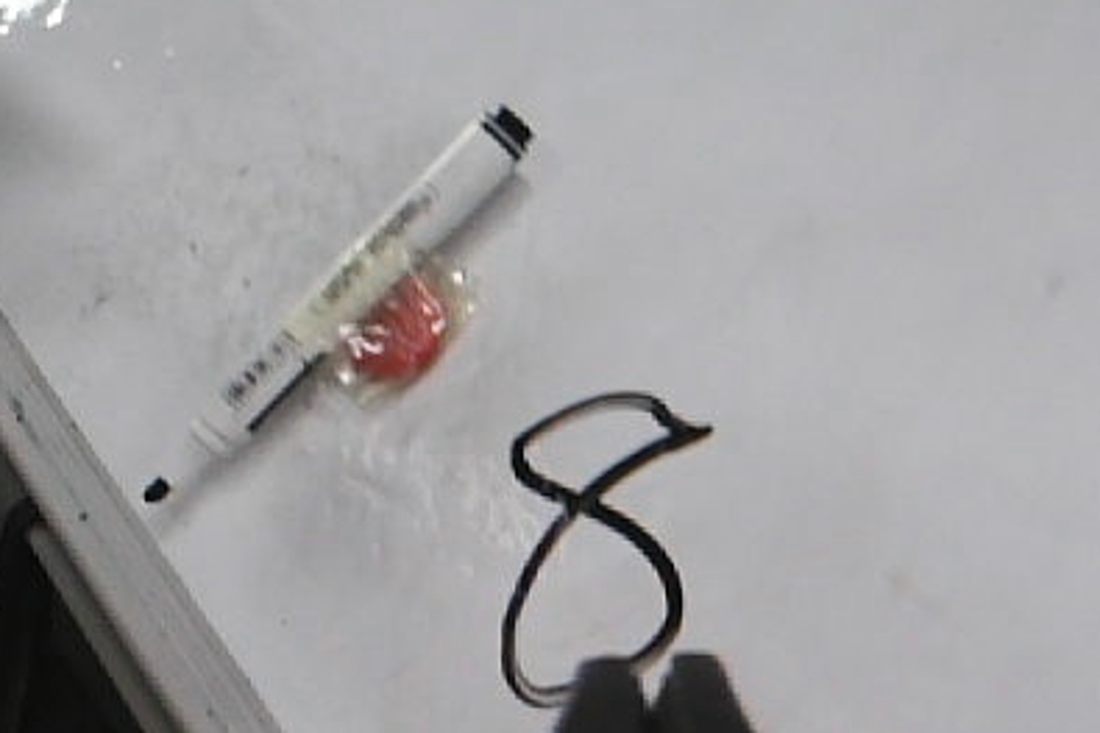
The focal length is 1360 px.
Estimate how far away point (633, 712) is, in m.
0.099
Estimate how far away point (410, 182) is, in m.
0.388
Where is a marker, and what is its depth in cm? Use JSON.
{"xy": [474, 165], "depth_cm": 36.7}
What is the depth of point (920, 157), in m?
0.334
